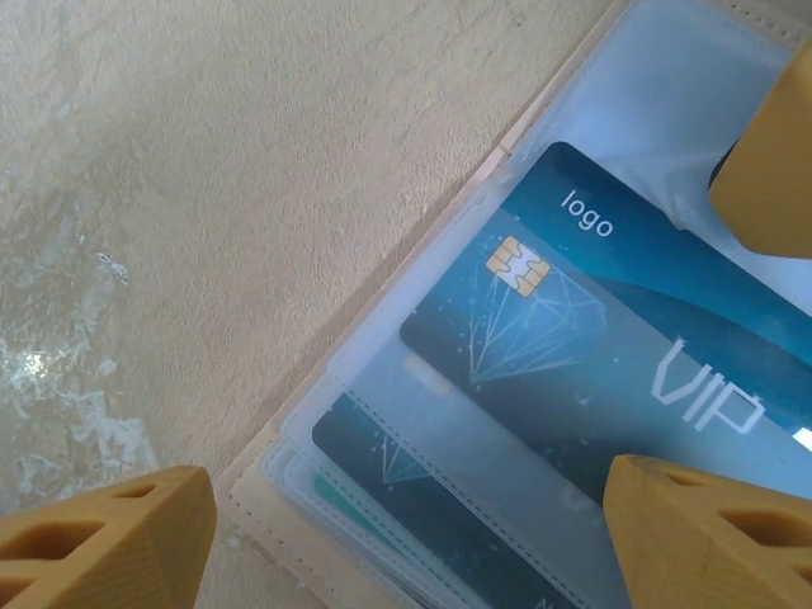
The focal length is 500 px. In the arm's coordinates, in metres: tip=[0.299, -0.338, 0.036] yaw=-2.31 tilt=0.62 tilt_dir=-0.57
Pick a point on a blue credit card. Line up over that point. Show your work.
Blue credit card: at (596, 368)
Going straight down, the gripper lands at: (411, 470)
Error right in the picture ≈ 0.039 m
Error up in the picture ≈ 0.022 m
Picture right, in the arm's axes = (cos(yaw), sin(yaw)) = (cos(-2.31), sin(-2.31)) = (-0.674, -0.739)
Picture up, in the arm's axes = (-sin(yaw), cos(yaw)) = (0.739, -0.674)
Move = error right × picture right + error up × picture up = 0.039 × (-0.674, -0.739) + 0.022 × (0.739, -0.674) = (-0.010, -0.044) m
Goal = tip + move = (0.299, -0.338) + (-0.010, -0.044) = (0.289, -0.382) m
Length of the move = √((-0.010)² + (-0.044)²) = 0.045 m
Lined up before the move (within 0.02 m)? 0.045 ≥ 0.02, so no
